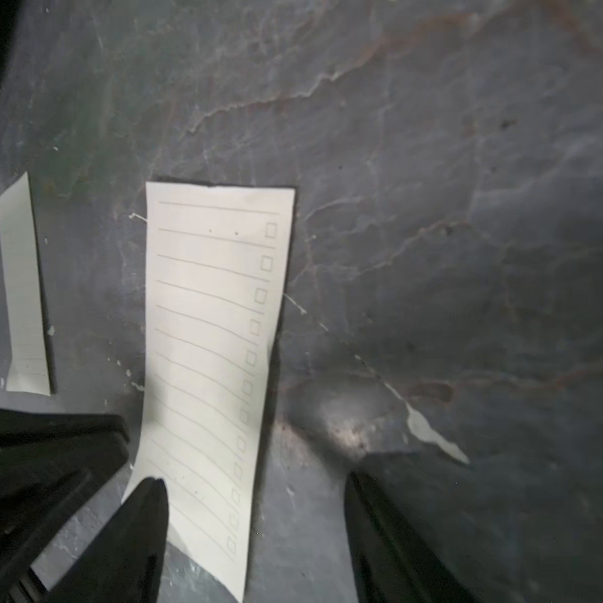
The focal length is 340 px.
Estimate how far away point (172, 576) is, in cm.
15.3
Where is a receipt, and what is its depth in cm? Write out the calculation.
Position in the image: (217, 239)
Edge pixels: (195, 561), (220, 186)
Apparent size = √((220 − 195)² + (561 − 186)²) = 376 px
True size ≈ 14.2 cm
Depth = focal length × true size / apparent size = 340 × 14.2 / 376 = 12.8 cm
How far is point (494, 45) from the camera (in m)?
0.071
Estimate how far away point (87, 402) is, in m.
0.193
